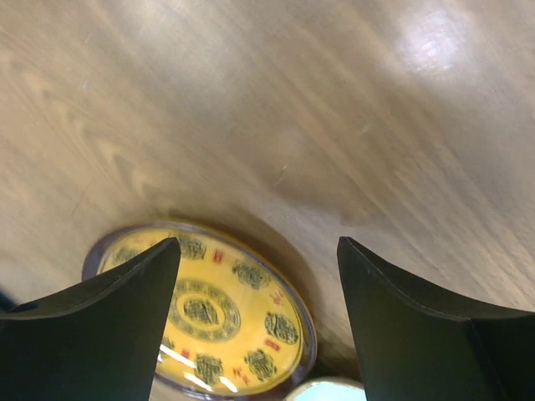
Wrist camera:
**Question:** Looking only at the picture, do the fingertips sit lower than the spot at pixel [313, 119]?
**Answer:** Yep.

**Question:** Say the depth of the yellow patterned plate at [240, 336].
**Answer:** 8 in.

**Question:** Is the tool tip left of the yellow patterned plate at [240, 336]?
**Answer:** Nope.

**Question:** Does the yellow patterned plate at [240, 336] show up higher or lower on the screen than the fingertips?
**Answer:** Lower.

